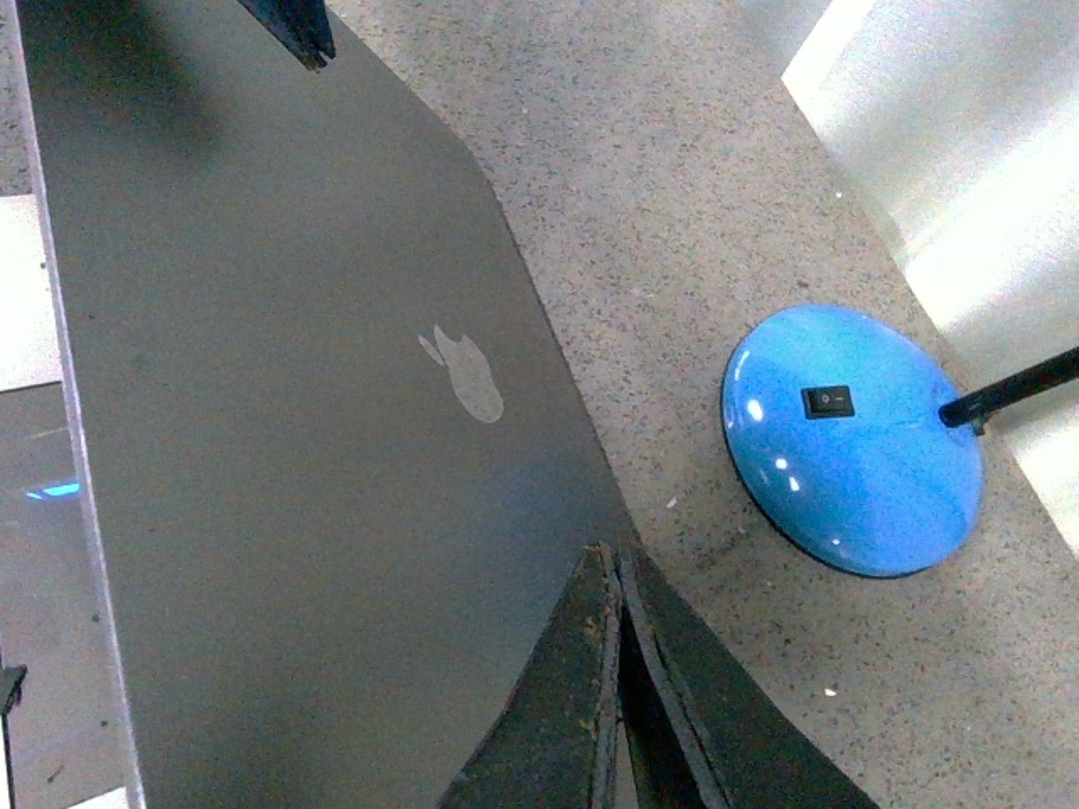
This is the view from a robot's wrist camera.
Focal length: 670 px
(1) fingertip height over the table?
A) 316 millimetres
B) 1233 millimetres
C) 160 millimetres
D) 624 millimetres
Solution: C)
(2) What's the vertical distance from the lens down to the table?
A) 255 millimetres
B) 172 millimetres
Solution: A)
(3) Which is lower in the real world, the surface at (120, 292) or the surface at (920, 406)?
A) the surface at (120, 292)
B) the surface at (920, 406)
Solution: B)
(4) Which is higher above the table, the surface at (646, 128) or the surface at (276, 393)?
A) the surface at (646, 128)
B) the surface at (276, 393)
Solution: B)
